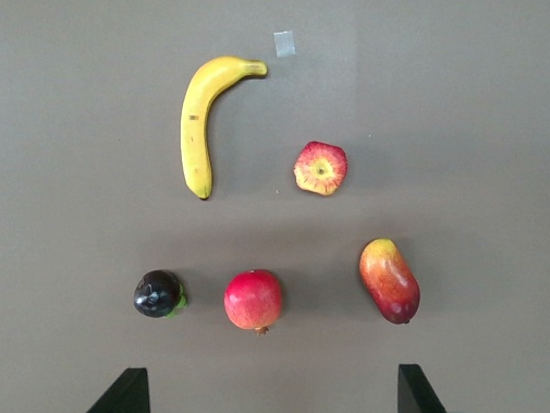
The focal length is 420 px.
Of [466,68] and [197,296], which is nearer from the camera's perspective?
[466,68]

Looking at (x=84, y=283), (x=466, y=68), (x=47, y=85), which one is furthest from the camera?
(x=84, y=283)

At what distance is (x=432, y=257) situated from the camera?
579mm

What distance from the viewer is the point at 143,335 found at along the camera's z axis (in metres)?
0.628

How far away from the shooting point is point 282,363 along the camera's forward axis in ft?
2.046

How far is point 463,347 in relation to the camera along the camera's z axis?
60.1 cm

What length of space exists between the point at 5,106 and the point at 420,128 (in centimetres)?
54.8

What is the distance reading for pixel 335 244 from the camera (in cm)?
58.5

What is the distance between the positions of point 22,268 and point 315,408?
1.559 ft

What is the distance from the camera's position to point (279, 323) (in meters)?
0.612

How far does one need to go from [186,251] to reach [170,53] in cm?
26.3

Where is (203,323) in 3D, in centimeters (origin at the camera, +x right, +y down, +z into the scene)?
(-10.4, 17.0, 61.9)

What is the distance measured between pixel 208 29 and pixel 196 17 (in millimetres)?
20

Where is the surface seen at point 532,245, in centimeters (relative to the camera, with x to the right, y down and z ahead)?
(36.1, 5.5, 56.7)

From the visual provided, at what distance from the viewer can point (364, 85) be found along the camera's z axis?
545 mm

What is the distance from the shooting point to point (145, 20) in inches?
21.58

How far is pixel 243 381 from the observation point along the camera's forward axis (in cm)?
63.3

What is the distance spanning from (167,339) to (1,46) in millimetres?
448

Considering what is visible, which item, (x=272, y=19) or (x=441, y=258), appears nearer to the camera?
(x=272, y=19)

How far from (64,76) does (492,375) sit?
2.413ft

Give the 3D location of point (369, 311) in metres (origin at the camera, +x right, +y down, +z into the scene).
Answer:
(0.137, 0.151, 0.600)

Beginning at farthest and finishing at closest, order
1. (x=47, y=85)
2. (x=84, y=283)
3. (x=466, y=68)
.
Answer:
1. (x=84, y=283)
2. (x=47, y=85)
3. (x=466, y=68)
